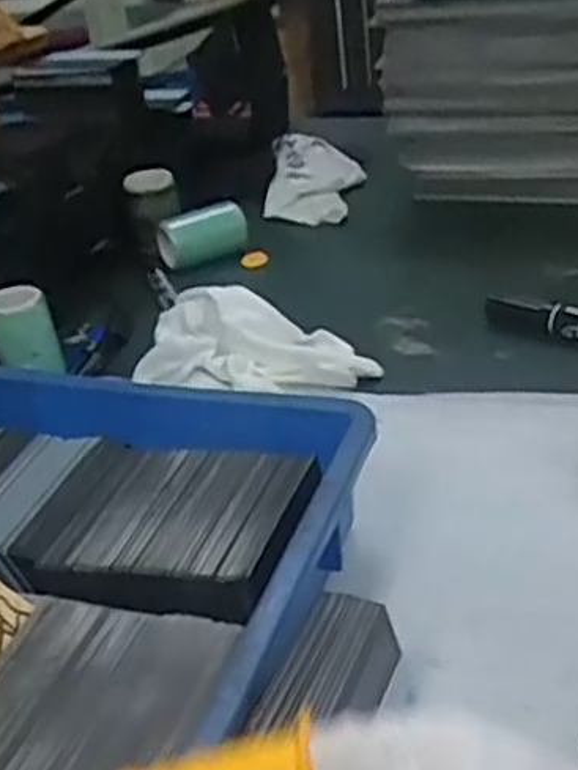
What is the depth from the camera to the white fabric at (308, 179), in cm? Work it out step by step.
Edges: (275, 161), (367, 177)
True span across the line of sight ≈ 8.5 cm
Span in pixels = √((367 - 275)² + (177 - 161)²) = 93 px
Focal length ≈ 950 px
Distance from the camera = focal length · true span / span in pixels = 950 · 8.5 / 93 = 86.8 cm
